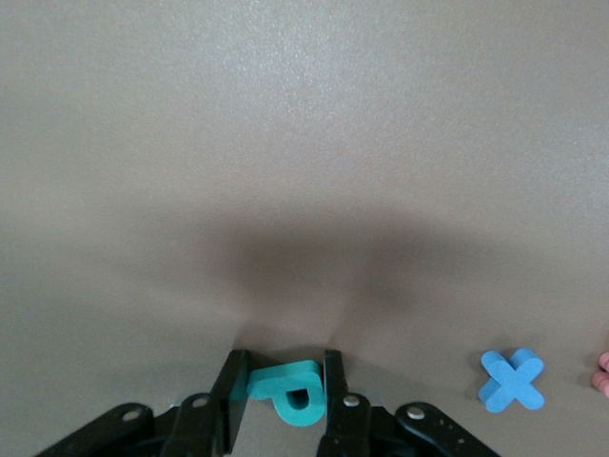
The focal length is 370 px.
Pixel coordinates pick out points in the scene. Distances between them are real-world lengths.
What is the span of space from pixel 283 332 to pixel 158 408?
65mm

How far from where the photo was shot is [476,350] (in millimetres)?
153

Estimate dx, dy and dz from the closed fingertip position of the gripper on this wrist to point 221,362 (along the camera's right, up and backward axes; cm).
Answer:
(-2.6, 0.8, 1.1)

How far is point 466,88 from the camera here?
0.13 meters

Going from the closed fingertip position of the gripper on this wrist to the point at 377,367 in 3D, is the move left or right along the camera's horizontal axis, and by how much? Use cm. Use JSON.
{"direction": "right", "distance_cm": 4.0}

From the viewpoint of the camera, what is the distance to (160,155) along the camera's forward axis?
0.14 m

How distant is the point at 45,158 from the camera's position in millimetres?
138

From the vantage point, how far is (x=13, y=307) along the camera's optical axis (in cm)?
14.9

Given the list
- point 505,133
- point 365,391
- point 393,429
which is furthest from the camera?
point 365,391

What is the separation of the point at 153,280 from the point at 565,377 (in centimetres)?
17.7

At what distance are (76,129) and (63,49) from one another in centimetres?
2.7

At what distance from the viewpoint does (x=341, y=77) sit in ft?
0.43

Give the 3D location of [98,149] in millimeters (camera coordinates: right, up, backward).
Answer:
(-78, 31, -137)

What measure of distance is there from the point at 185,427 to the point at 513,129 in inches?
5.80

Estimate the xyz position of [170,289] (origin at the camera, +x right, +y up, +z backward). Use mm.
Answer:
(-55, -23, -148)

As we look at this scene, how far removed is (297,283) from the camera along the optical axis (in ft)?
0.48

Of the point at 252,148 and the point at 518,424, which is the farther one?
the point at 518,424

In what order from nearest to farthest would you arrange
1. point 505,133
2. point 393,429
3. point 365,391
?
point 393,429
point 505,133
point 365,391

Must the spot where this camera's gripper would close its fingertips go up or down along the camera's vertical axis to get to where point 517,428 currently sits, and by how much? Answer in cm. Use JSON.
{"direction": "down", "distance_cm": 2.4}

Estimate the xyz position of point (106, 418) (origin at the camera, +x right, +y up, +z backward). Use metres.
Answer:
(-0.059, -0.054, -0.107)

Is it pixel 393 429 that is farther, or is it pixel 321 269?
pixel 321 269

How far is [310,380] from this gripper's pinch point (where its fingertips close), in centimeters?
2.3

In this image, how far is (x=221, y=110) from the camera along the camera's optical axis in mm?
135

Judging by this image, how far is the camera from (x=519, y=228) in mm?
143

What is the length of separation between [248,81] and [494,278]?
0.12 metres

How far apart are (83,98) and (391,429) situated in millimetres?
154
